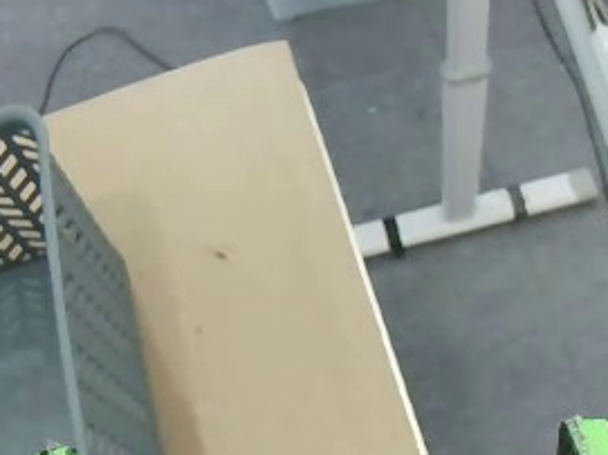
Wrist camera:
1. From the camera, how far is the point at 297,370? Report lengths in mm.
about 419 mm
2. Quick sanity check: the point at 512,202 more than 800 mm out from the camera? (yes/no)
yes
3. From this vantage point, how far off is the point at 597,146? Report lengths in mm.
about 1465 mm
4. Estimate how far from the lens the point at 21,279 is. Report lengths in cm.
about 46.9 cm
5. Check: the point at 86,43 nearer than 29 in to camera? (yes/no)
no
